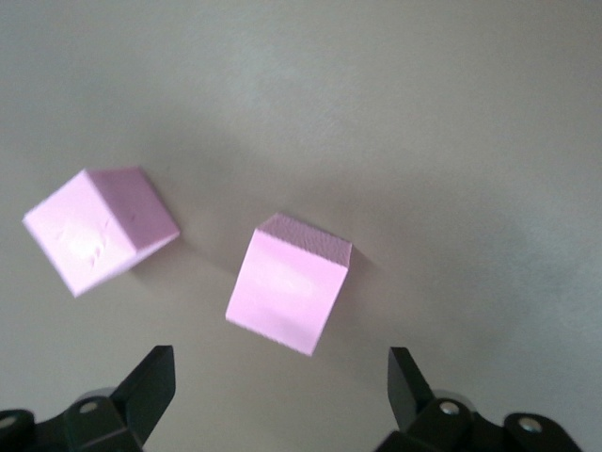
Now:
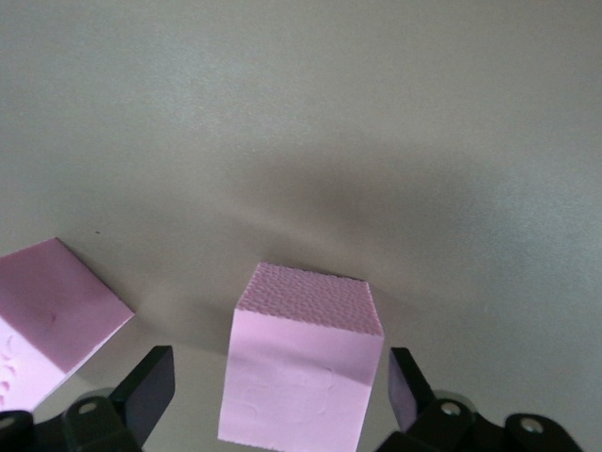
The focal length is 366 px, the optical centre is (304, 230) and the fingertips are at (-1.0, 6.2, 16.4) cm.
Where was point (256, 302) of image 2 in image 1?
[269, 230]
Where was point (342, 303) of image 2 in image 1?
[327, 247]
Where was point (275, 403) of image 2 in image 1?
[267, 300]
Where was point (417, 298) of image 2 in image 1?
[386, 263]
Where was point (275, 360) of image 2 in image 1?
[273, 270]
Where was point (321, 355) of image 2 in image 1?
[305, 272]
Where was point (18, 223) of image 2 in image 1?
[115, 150]
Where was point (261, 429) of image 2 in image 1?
[255, 317]
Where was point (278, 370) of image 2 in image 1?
[274, 278]
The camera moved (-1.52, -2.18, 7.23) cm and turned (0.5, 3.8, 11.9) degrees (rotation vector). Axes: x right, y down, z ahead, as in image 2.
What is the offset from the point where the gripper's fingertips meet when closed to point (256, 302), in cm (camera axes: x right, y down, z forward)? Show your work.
Same point in image 1: (269, 230)
Lens distortion: small
Without the rotation = (269, 230) rotated by (-0.5, -3.8, -11.9) degrees = (246, 243)
Shift in y = 243 - 302 = -59 px
Pixels from centre = 243 - 230 = 13 px
Depth = (focal length · move down - pixels from centre · move ahead) / shift = (366 · (-2.18) - 13 · 7.23) / (-59) = (-797.88 - 93.99) / (-59) = -891.87 / (-59) = 15.1 cm
Right of the camera = (x - centre x) · depth / focal length = (256 - 304) · 15.1 / 366 = -2.0 cm
Down from the camera = (y - centre y) · depth / focal length = (302 - 230) · 15.1 / 366 = 3.0 cm
Offset = (right, down, depth) - fingertips = (-2.0, 3.0, 15.1) - (-1.0, 6.2, 16.4) = (-1.0, -3.2, -1.3) cm
Between the fingers? no
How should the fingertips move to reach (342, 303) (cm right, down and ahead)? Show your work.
Same point in image 1: (327, 247)
Lens distortion: small
Without the rotation = (327, 247) rotated by (-0.5, -3.8, -11.9) degrees = (306, 248)
Shift in y = 248 - 303 = -55 px
Pixels from centre = 248 - 230 = 18 px
Depth = (focal length · move down - pixels from centre · move ahead) / shift = (366 · (-2.18) - 18 · 7.23) / (-55) = (-797.88 - 130.14) / (-55) = -928.02 / (-55) = 16.9 cm
Right of the camera = (x - centre x) · depth / focal length = (342 - 304) · 16.9 / 366 = 1.8 cm
Down from the camera = (y - centre y) · depth / focal length = (303 - 230) · 16.9 / 366 = 3.4 cm
Offset = (right, down, depth) - fingertips = (1.8, 3.4, 16.9) - (-1.0, 6.2, 16.4) = (2.8, -2.8, 0.5) cm
Between the fingers? no
